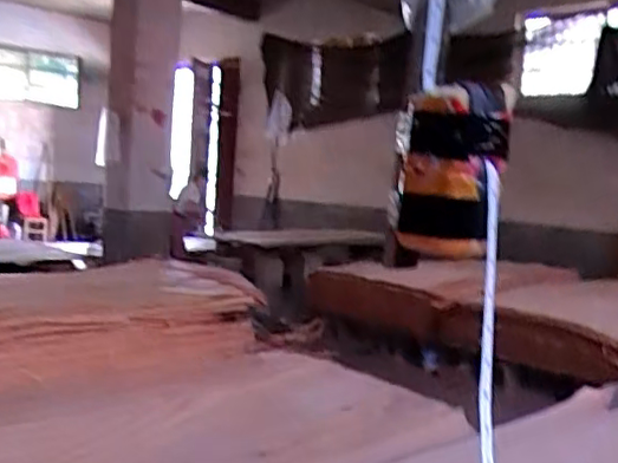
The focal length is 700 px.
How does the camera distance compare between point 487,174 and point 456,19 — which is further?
point 456,19

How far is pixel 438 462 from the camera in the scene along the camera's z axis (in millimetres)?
1790

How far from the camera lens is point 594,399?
228.6 centimetres

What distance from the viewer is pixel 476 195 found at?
66.3cm

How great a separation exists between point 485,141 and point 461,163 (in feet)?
0.14

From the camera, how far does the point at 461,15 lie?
0.75m

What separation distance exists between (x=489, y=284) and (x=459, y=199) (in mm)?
89

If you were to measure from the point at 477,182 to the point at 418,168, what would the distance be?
5.6 centimetres

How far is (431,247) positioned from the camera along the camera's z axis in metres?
0.68

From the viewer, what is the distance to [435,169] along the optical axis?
0.65 metres

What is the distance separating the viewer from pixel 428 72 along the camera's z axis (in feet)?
2.66

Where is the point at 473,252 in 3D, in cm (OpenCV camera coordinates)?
(16.0, 2.0, 69.2)

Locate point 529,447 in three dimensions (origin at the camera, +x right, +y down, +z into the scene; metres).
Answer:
(0.573, 0.560, 1.835)

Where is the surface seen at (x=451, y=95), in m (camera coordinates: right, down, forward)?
(0.130, -0.124, 0.643)

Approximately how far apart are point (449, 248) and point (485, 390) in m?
0.15

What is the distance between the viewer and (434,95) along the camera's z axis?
64.5cm

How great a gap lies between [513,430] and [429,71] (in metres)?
1.45

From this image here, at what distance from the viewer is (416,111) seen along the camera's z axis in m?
0.67

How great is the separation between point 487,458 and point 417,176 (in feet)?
0.92
